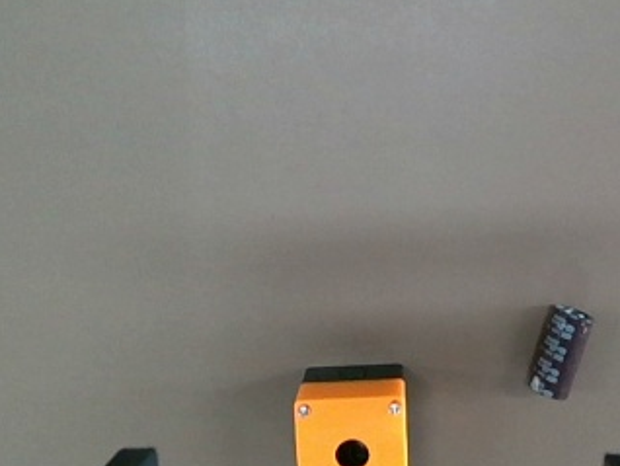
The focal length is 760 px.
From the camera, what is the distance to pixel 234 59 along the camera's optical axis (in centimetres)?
52.3

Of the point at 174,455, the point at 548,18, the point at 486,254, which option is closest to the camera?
the point at 548,18

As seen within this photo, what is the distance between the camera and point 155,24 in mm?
525

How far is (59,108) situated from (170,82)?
0.254 ft

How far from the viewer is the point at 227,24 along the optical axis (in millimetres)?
519

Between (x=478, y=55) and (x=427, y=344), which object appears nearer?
(x=478, y=55)

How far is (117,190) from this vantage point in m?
0.55

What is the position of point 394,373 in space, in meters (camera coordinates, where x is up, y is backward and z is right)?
(-0.099, -0.537, 0.061)

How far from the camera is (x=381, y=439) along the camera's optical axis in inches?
19.52

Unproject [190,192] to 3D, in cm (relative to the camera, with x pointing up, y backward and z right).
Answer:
(2.9, -54.4, -8.1)

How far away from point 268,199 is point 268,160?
27mm

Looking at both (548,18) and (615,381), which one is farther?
(615,381)

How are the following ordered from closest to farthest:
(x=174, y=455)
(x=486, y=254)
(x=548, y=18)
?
(x=548, y=18), (x=486, y=254), (x=174, y=455)

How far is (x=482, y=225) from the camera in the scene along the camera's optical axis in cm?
52.5

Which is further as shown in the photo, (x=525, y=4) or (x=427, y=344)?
(x=427, y=344)

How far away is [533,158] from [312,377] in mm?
218

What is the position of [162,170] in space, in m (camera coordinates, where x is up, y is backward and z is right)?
(0.044, -0.543, -0.099)

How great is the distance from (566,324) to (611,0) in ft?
0.74

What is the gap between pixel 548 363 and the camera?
0.52 metres

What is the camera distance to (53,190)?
0.55m

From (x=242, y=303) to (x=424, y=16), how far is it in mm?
238

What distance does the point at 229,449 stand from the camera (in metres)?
0.58

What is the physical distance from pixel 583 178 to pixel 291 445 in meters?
0.29
